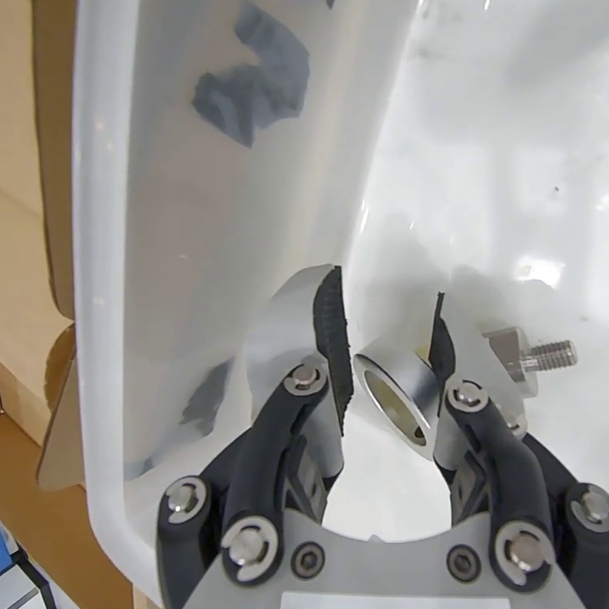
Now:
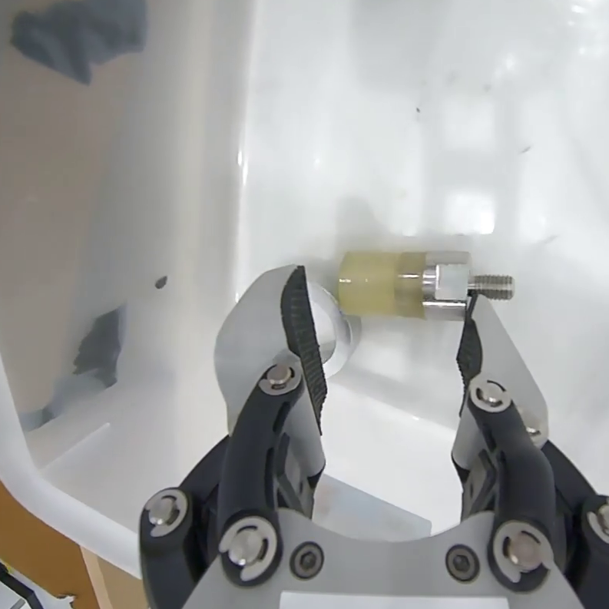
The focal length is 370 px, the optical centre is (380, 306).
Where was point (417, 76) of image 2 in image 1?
[560, 155]
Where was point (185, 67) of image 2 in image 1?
[327, 131]
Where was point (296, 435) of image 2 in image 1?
on the gripper
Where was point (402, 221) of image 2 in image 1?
[516, 299]
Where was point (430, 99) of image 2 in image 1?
[571, 179]
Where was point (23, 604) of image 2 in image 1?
[36, 594]
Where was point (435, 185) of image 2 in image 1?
[564, 265]
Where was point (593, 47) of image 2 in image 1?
out of view
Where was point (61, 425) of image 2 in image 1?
[157, 474]
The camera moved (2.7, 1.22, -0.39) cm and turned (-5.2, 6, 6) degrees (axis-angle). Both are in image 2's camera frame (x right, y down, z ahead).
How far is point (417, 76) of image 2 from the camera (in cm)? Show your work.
Match in image 1: (560, 155)
Lens distortion: small
Corrected for the turn = (560, 155) rotated by (5.2, -6, -6) degrees = (503, 105)
Parallax in x = 503 - 417 = 86 px
Pixels from centre = 503 - 380 = 123 px
Depth = (focal length × move right - pixels from centre × move ahead) / parallax = (370 × 2.7 - 123 × (-0.39)) / 86 = (999 - (-47.97)) / 86 = 1046.97 / 86 = 12.2 cm
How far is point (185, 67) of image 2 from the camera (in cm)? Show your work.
Match in image 1: (327, 131)
Lens distortion: too large to triangulate
Depth ≈ 11.4 cm
